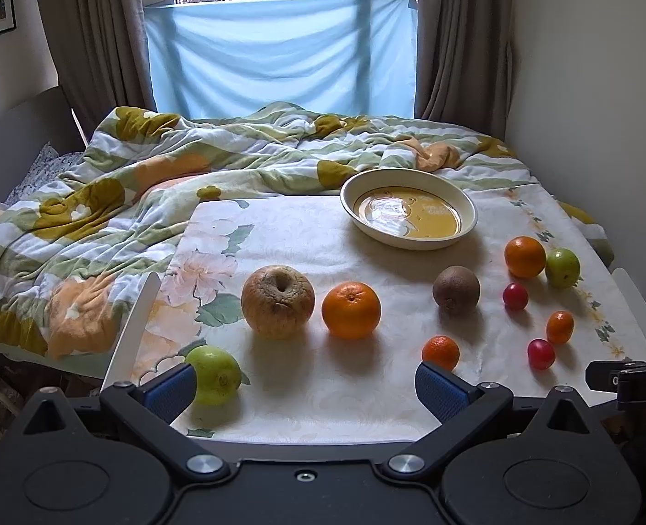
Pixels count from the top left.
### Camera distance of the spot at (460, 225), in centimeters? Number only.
45.9

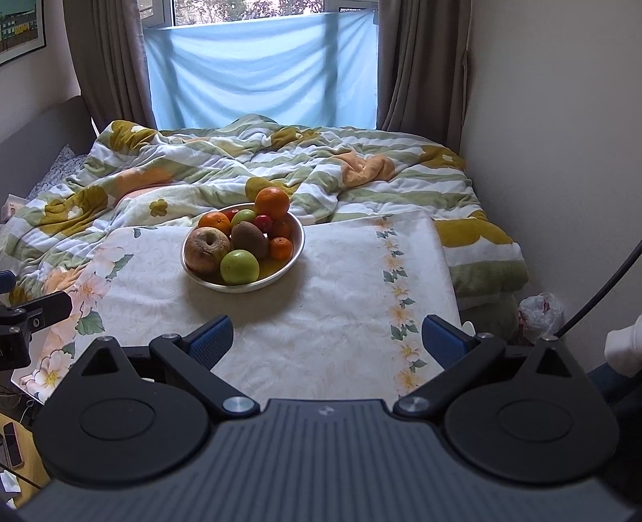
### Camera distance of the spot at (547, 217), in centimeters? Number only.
71.2

